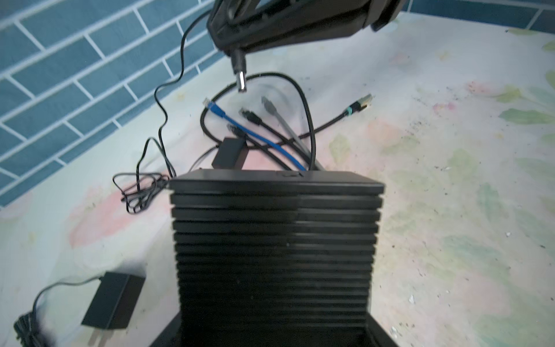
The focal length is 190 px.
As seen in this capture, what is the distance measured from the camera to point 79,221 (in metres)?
0.297

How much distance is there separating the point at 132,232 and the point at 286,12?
0.298m

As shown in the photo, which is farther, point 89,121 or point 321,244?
point 89,121

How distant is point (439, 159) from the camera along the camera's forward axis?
23.7 cm

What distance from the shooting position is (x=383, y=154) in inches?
10.02

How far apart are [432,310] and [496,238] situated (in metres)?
0.096

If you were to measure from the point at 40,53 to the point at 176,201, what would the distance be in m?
0.465

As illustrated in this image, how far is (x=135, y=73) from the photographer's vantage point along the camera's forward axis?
39.8 centimetres

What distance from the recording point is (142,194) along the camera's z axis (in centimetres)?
29.5

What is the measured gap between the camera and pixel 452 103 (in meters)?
0.276

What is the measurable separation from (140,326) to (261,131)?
11.03 inches

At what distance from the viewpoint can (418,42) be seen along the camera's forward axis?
35.6 centimetres

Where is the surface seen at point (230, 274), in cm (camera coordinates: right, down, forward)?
(-1.2, 2.4, 6.0)

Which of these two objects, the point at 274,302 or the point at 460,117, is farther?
the point at 460,117

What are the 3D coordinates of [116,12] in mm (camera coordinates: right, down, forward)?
(-265, -288, 337)

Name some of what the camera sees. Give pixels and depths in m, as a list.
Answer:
- switch (275,240): 0.058 m
- plug (240,76): 0.112 m

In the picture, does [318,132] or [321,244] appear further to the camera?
[318,132]

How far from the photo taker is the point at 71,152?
1.304ft
